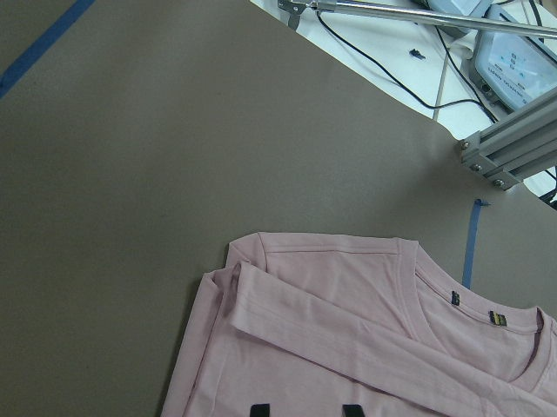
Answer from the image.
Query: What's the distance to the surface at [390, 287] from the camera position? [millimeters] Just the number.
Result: 336
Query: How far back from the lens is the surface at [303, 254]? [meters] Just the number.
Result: 0.312
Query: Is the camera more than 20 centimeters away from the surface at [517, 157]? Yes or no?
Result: yes
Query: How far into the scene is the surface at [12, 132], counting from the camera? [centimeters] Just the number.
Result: 25.4
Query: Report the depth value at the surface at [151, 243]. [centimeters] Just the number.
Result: 26.7
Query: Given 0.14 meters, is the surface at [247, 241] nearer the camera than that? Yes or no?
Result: no
